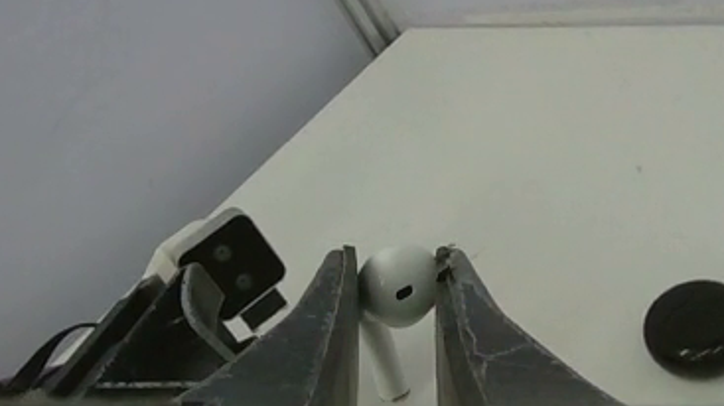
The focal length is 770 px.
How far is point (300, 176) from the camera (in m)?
0.678
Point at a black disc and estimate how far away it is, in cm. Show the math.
Location: (701, 326)
Edge pixels: (679, 287), (722, 373)
Span in the image = √((722 − 679)² + (373 − 287)²) = 96 px
Actual span ≈ 4.5 cm
Distance from the camera = focal length × actual span ÷ span in the image = 770 × 4.5 ÷ 96 = 36.1 cm
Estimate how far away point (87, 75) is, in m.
0.686
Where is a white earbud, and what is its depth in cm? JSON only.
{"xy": [399, 276], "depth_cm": 13.8}
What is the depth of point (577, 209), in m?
0.465
